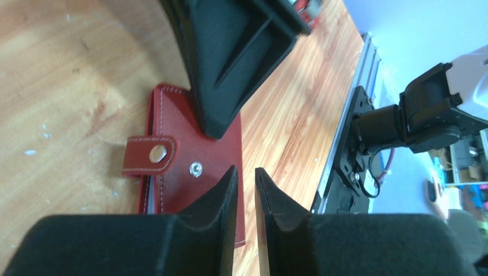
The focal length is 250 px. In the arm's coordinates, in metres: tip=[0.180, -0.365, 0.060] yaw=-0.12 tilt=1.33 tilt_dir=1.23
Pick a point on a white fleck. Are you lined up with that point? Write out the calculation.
White fleck: pixel (29, 152)
Where the gripper would land if lowered vertically: (201, 182)
Gap right in the picture ≈ -0.101 m
Gap up in the picture ≈ -0.001 m
Picture right, in the arm's axes = (cos(yaw), sin(yaw)) = (cos(-0.12), sin(-0.12)) = (0.993, -0.120)
Picture up, in the arm's axes = (-sin(yaw), cos(yaw)) = (0.120, 0.993)
Move = gap right × picture right + gap up × picture up = -0.101 × (0.993, -0.120) + (-0.001) × (0.120, 0.993) = (-0.100, 0.011) m
New position = tip + move = (0.180, -0.365) + (-0.100, 0.011) = (0.080, -0.354) m
Length of the move = √((-0.100)² + 0.011²) = 0.101 m
Lined up (within 0.02 m)? 0.101 ≥ 0.02, so no
